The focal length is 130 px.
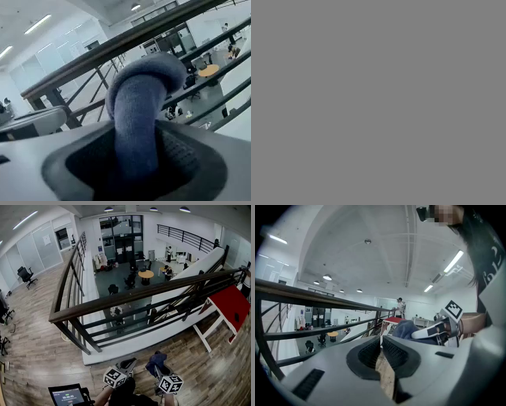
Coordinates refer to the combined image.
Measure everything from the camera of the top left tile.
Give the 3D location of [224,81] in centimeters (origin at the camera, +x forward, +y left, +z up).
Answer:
(242.7, -216.7, 29.0)

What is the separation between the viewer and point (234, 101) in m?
2.632

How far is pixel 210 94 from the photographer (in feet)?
18.186

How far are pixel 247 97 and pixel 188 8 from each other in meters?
3.401

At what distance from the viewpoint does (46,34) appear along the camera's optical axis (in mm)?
5180

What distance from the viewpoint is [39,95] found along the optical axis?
2.318 feet

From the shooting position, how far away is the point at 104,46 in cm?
59.4

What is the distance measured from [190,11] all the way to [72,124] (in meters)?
0.922

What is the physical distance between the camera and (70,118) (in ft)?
2.528

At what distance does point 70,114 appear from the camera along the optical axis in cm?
76.6

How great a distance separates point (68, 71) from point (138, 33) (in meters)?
0.413

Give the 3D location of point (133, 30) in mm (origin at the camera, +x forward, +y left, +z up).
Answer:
(556, -38, 330)

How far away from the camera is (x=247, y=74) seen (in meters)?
2.242

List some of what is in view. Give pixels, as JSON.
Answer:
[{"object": "cloth", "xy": [140, 100]}]
